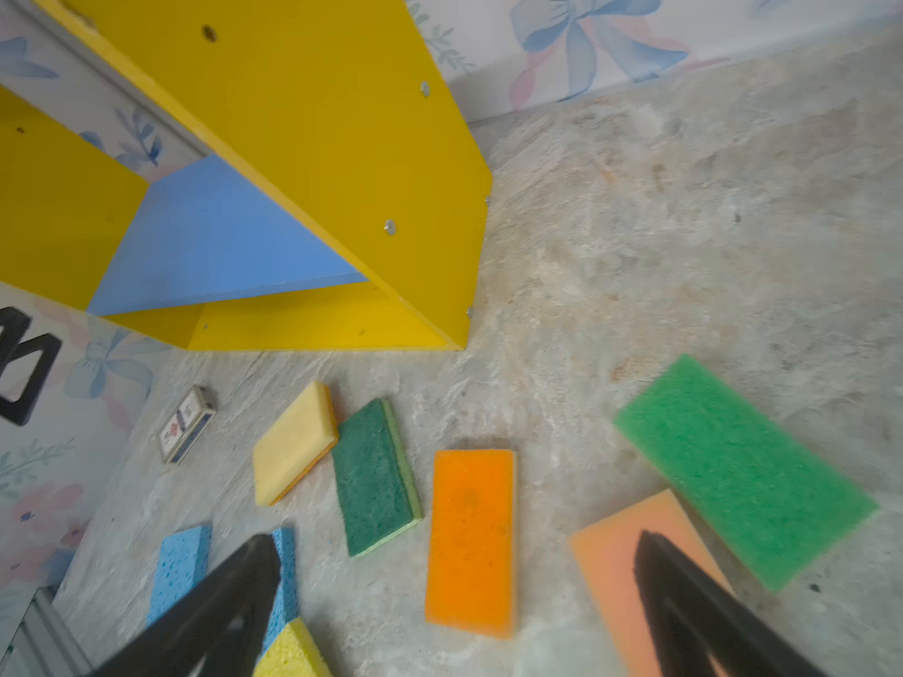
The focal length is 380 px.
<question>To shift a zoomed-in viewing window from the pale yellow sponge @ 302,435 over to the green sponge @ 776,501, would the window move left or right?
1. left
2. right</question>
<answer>2</answer>
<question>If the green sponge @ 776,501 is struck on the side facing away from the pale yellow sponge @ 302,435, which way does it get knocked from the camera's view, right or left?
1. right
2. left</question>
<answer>2</answer>
